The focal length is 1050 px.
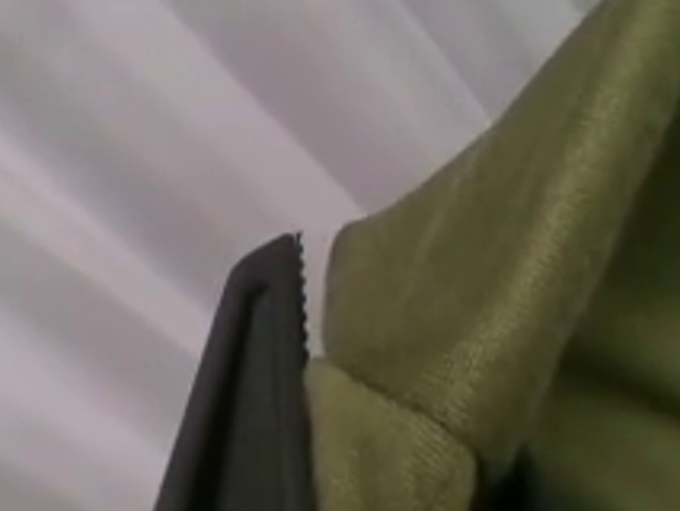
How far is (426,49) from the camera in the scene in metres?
1.310

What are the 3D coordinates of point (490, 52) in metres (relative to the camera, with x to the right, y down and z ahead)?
(0.188, -0.260, 1.363)

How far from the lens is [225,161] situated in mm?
1229

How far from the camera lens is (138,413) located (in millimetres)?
1320

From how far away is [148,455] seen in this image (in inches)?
52.80

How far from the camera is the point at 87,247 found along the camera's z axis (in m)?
1.182

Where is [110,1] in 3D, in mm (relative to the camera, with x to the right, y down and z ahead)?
(-242, -267, 1075)

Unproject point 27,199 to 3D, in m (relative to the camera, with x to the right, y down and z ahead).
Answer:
(-0.347, -0.062, 1.117)

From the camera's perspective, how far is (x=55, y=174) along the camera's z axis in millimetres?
1121

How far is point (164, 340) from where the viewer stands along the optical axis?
129.7cm

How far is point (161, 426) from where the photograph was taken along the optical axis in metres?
1.333

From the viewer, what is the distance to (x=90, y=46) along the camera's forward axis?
1.086 m
